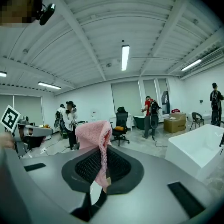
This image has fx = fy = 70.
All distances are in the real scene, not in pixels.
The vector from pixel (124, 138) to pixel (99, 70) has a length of 2.75 metres.
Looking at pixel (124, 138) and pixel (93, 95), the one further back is pixel (93, 95).
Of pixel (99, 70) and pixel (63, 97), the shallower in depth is pixel (99, 70).
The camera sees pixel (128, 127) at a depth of 3.08 metres.
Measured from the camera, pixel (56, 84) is 2.57 metres away.
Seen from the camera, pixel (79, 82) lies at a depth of 3.15 metres.
